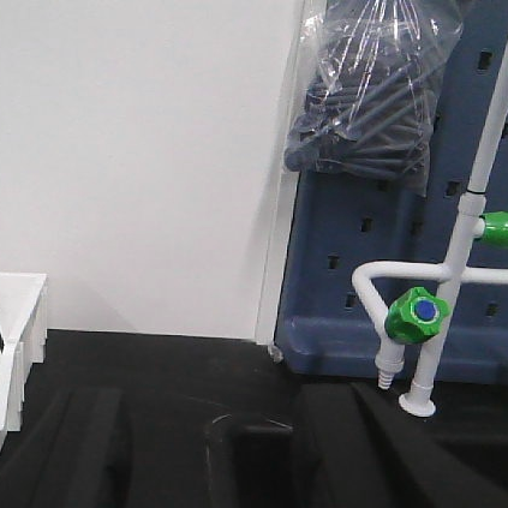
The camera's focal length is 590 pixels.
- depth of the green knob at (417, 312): 48 cm
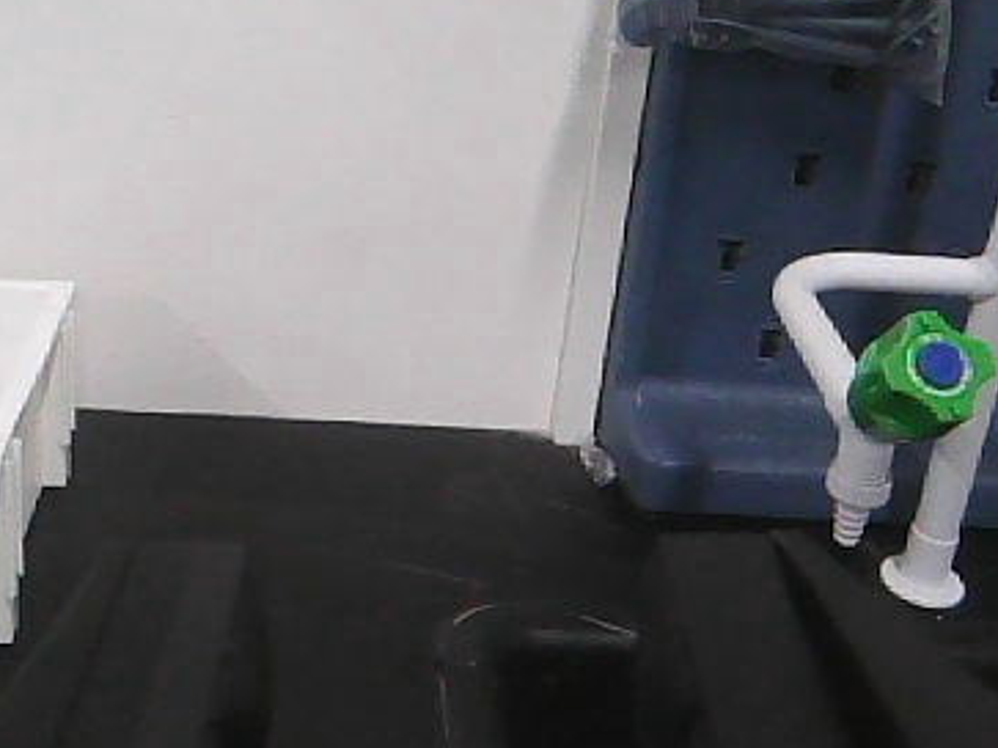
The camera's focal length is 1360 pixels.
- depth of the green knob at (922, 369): 48 cm
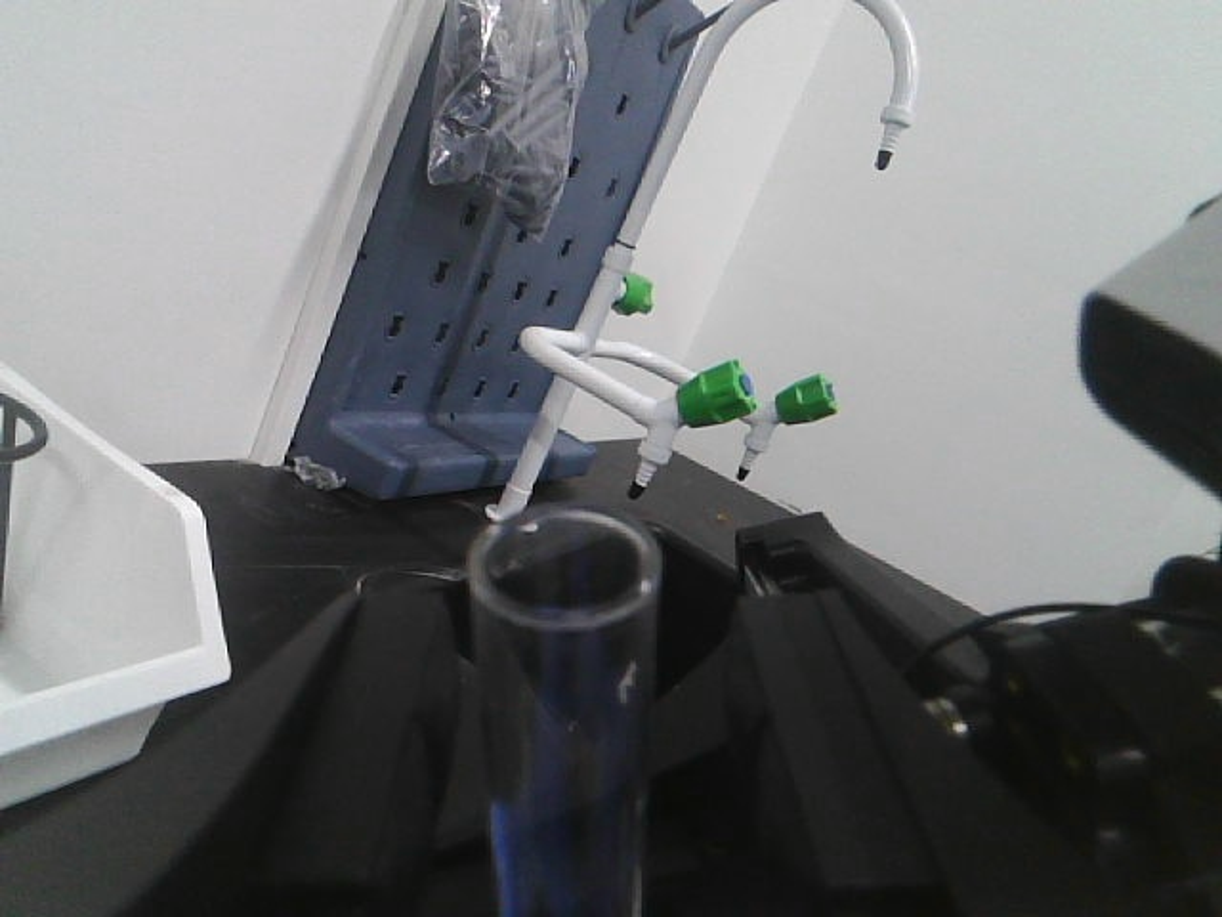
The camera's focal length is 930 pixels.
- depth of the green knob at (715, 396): 66 cm
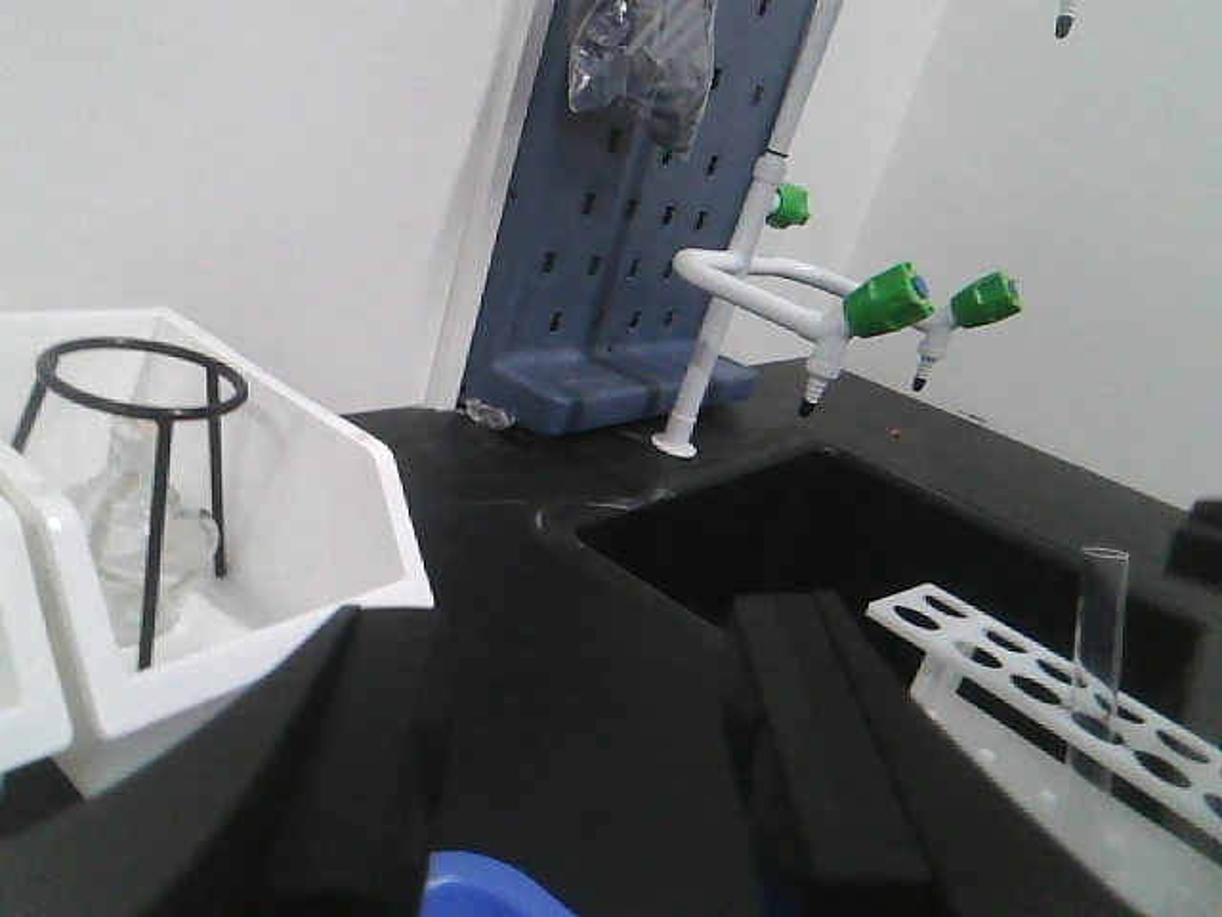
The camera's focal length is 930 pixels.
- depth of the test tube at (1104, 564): 43 cm
